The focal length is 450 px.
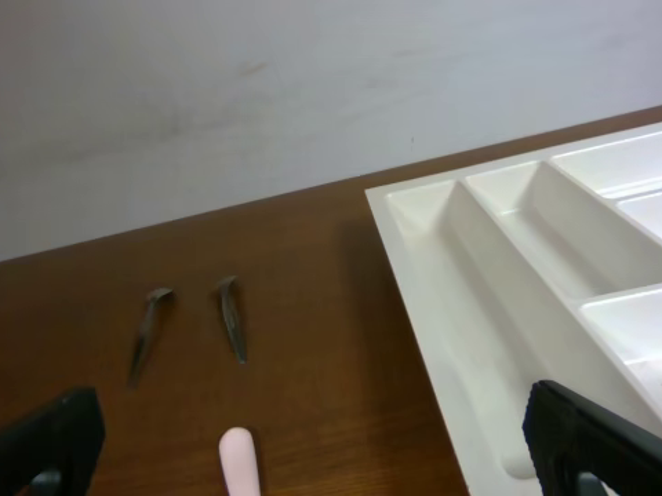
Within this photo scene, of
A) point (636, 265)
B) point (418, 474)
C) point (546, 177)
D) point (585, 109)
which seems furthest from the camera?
point (585, 109)

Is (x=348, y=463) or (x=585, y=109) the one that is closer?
(x=348, y=463)

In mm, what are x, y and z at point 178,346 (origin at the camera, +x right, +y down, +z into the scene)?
(-134, 87, 388)

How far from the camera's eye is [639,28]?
0.563 metres

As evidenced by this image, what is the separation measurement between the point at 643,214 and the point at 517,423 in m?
0.221

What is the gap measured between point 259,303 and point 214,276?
0.284ft

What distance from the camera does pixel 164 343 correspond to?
1.298 ft

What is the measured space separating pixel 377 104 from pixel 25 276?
51.4cm

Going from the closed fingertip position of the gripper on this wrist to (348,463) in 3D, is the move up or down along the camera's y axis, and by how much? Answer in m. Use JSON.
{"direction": "down", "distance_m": 0.094}

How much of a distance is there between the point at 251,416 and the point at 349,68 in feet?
1.393

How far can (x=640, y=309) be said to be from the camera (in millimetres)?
271

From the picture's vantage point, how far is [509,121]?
1.983ft

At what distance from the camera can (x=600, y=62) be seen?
57.9 cm

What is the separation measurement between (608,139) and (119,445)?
504 millimetres

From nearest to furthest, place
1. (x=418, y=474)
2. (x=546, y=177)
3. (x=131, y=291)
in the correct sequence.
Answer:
(x=418, y=474), (x=546, y=177), (x=131, y=291)

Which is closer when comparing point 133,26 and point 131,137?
point 133,26

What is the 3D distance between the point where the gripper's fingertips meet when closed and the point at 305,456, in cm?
20.3

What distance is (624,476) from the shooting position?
0.068 metres

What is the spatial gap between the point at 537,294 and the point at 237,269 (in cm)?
29.5

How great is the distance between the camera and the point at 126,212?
61.2 cm

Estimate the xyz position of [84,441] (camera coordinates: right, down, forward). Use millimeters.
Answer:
(-49, 39, 87)

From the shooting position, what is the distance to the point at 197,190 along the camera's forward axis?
1.992 ft

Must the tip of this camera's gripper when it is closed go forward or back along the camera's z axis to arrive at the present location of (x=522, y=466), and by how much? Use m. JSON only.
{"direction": "forward", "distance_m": 0.149}

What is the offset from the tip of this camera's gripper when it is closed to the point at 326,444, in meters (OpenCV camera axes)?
(0.001, 0.089, 0.184)

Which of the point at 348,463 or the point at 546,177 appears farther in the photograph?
the point at 546,177

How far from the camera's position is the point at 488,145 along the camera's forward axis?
0.617m

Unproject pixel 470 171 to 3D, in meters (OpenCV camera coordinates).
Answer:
(0.138, -0.076, 0.446)
